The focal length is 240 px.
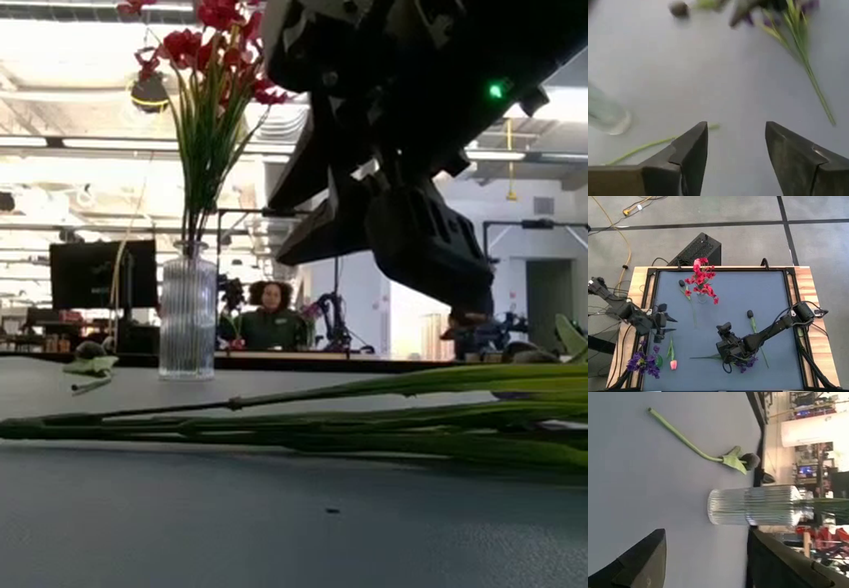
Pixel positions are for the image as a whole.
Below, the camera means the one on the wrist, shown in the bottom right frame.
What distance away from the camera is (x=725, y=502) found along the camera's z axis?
33.6 cm

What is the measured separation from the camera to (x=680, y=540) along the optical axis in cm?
27.5

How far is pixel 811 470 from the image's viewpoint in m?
3.444

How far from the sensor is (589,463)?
16.0 cm

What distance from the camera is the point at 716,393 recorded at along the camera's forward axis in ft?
1.261

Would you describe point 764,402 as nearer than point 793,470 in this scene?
Yes

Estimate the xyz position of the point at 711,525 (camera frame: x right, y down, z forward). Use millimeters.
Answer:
(-11, 53, 358)

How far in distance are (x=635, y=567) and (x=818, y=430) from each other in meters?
3.776

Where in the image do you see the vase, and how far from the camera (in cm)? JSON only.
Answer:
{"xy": [756, 506], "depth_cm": 32.4}

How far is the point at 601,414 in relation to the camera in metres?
0.173

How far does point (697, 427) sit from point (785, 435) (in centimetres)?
353.0

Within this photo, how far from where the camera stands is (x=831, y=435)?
3.436 metres

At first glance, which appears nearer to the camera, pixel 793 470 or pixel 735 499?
pixel 735 499

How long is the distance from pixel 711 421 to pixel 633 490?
0.658 feet

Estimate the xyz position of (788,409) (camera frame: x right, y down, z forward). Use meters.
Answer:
(1.015, -1.199, 3.775)

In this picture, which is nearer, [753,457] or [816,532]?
[753,457]

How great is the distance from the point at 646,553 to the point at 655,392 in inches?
8.10

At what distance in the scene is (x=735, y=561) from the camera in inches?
17.88
